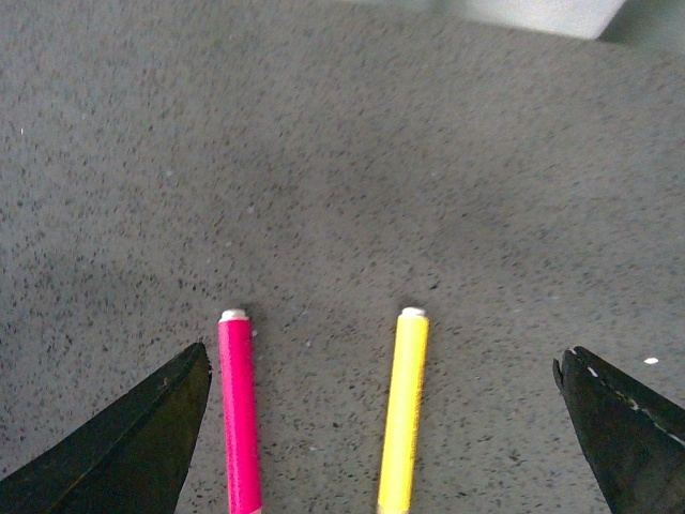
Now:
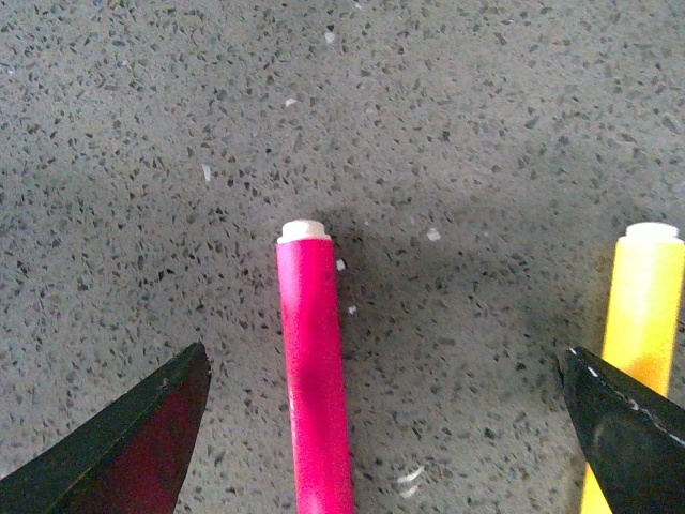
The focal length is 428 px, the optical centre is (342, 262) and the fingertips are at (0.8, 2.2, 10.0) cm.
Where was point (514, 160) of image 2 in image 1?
[348, 274]
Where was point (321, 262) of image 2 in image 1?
[242, 332]
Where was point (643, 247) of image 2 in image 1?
[408, 320]
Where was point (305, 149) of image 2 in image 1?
[236, 270]
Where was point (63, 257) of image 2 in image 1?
[94, 332]
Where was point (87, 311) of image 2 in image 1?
[107, 363]
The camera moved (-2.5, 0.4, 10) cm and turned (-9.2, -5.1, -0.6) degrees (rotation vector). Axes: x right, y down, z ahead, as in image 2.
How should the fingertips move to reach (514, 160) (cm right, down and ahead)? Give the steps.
In image 1: (348, 274)
Lens distortion: small
Corrected for the turn = (348, 274) rotated by (9.2, 5.1, 0.6) degrees = (387, 205)
Shift in x = 387 - 514 = -127 px
Pixels from centre = 387 - 342 = 45 px
Depth = (focal length × move right - pixels from centre × move ahead) / shift = (428 × (-2.5) - 45 × 10) / (-127) = (-1070 - 450) / (-127) = -1520 / (-127) = 12.0 cm
Right of the camera = (x - centre x) × depth / focal length = (514 - 342) × 12.0 / 428 = 4.8 cm
Down from the camera = (y - centre y) × depth / focal length = (160 - 262) × 12.0 / 428 = -2.9 cm
Offset = (right, down, depth) - fingertips = (4.8, -2.9, 12.0) - (0.8, 2.2, 10.0) = (4.0, -5.1, 2.0) cm
Would closing now pinch that exact spot? no
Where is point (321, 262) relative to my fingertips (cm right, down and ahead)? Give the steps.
In image 1: (242, 332)
Lens distortion: small
Corrected for the turn = (242, 332) rotated by (9.2, 5.1, 0.6) degrees = (282, 261)
Shift in x = 282 - 321 = -39 px
Pixels from centre = 282 - 342 = -60 px
Depth = (focal length × move right - pixels from centre × move ahead) / shift = (428 × (-2.5) - (-60) × 10) / (-39) = (-1070 - (-600)) / (-39) = -470 / (-39) = 12.1 cm
Right of the camera = (x - centre x) × depth / focal length = (321 - 342) × 12.1 / 428 = -0.6 cm
Down from the camera = (y - centre y) × depth / focal length = (262 - 262) × 12.1 / 428 = 0.0 cm
Offset = (right, down, depth) - fingertips = (-0.6, 0.0, 12.1) - (0.8, 2.2, 10.0) = (-1.4, -2.2, 2.1) cm
Would closing now pinch that exact spot? no
